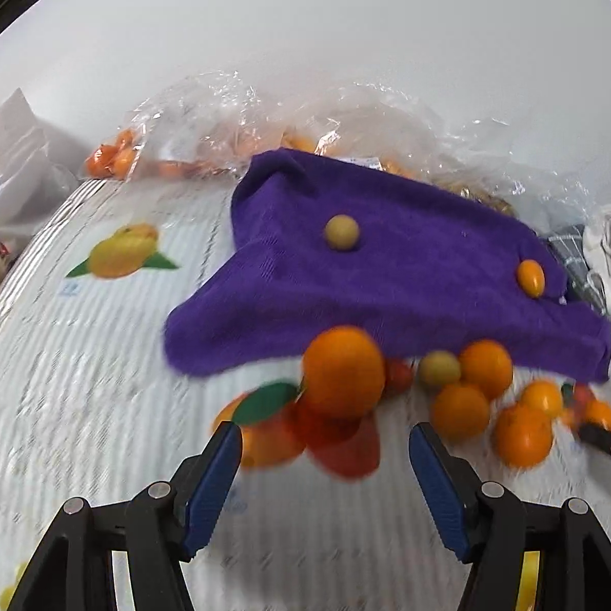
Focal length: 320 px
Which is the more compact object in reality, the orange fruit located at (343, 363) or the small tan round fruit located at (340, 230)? small tan round fruit
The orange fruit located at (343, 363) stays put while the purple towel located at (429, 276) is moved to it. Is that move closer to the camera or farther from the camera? closer
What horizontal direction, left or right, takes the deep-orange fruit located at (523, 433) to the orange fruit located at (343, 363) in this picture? left
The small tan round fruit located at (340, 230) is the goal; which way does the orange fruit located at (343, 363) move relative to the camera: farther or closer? farther
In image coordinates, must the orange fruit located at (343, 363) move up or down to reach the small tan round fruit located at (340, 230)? up
